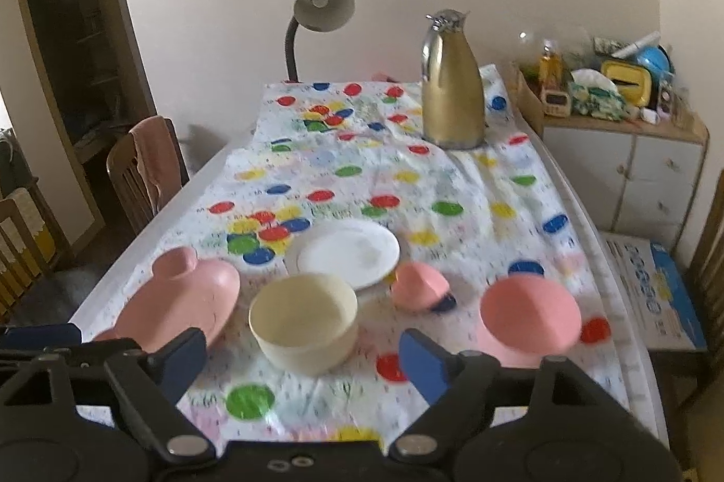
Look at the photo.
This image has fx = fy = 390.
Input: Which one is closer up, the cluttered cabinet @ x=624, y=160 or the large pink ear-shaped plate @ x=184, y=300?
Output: The large pink ear-shaped plate is closer to the camera.
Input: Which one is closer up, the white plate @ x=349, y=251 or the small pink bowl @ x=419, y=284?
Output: The small pink bowl is closer to the camera.
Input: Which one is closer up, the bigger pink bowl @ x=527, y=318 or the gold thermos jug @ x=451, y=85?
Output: The bigger pink bowl is closer to the camera.
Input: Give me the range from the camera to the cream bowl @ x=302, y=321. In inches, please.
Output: Around 17.5 inches.
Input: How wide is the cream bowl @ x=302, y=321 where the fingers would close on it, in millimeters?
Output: I'd say 112 millimeters.
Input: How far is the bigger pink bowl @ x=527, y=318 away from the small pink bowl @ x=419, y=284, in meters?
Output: Roughly 0.142 meters.
